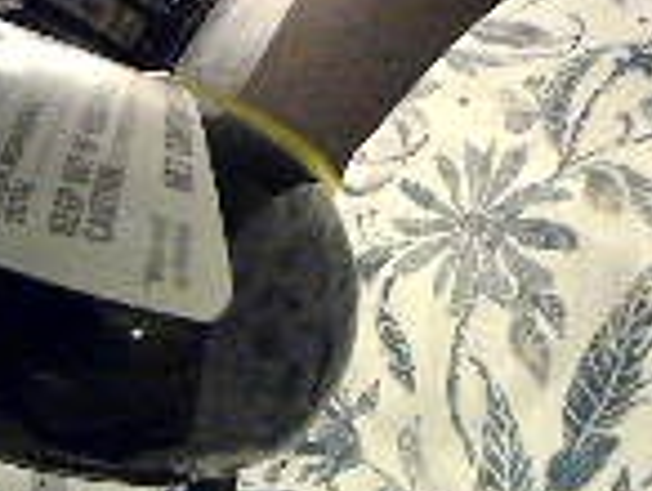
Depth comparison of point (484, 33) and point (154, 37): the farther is point (154, 37).
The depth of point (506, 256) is 157mm.
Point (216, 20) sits 2802mm from the camera.
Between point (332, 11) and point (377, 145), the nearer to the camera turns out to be point (377, 145).
